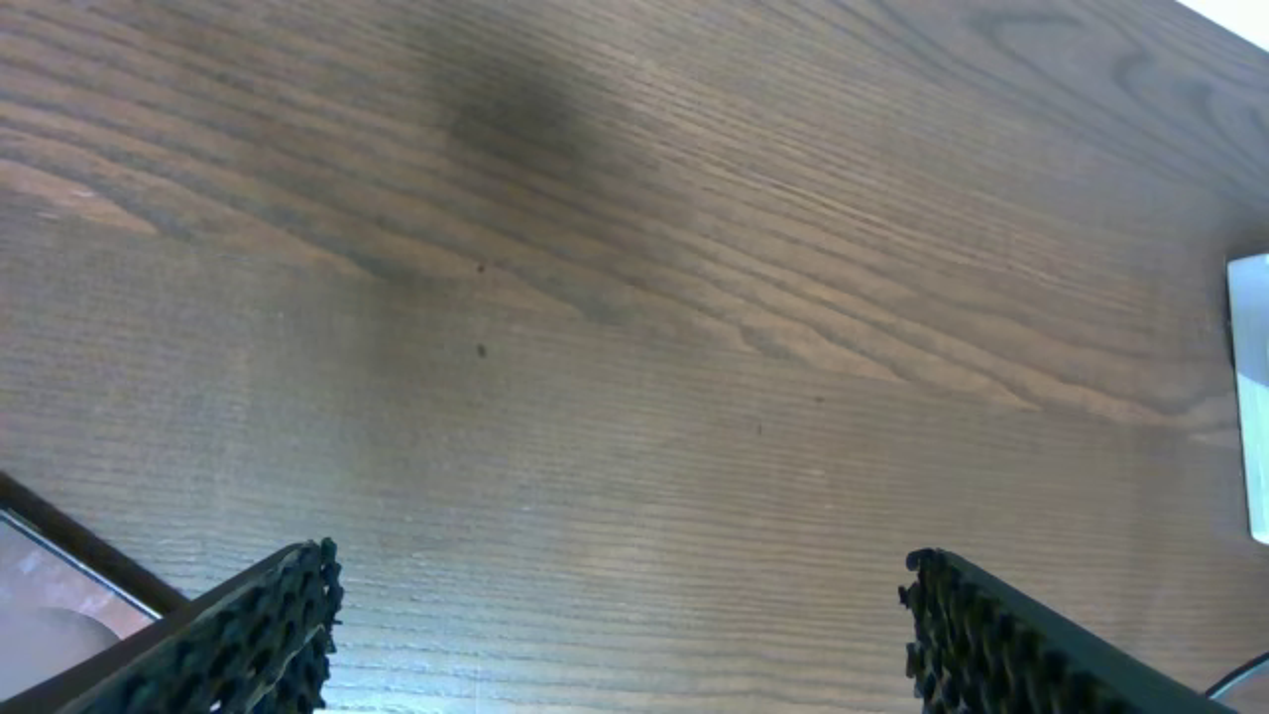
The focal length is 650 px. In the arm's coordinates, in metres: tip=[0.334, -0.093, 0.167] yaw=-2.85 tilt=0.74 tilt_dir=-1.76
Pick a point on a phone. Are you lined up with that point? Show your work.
Phone: at (82, 597)
Spot straight below the gripper: (464, 519)
Error right in the image ≈ -0.119 m
Error up in the image ≈ -0.024 m
Image right, in the arm's axes = (cos(yaw), sin(yaw)) = (cos(-2.85), sin(-2.85)) = (-0.958, -0.287)
Image up, in the arm's axes = (-sin(yaw), cos(yaw)) = (0.287, -0.958)
Move = error right × image right + error up × image up = -0.119 × (-0.958, -0.287) + (-0.024) × (0.287, -0.958) = (0.107, 0.057) m
New position = tip + move = (0.334, -0.093) + (0.107, 0.057) = (0.441, -0.036) m
Distance to move = √(0.107² + 0.057²) = 0.121 m
Lined up (within 0.02 m)? 0.121 ≥ 0.02, so no
